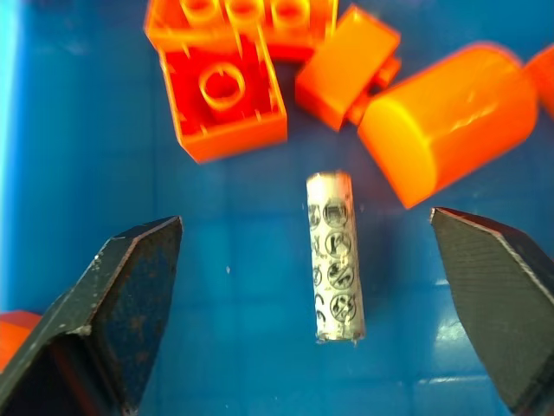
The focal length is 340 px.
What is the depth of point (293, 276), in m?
0.110
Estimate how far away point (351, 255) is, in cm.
10.1
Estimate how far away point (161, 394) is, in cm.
10.3
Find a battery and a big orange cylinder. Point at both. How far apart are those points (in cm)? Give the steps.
Battery: at (335, 272), depth ~ 9.9 cm
Big orange cylinder: at (460, 113), depth ~ 8.4 cm
Offset in the image plane ~ 5.1 cm
Depth offset = 9.9 - 8.4 = 1.5 cm
Distance = sqrt(offset in the image plane**2 + depth offset**2) = sqrt(5.1**2 + 1.5**2) = 5.3 cm
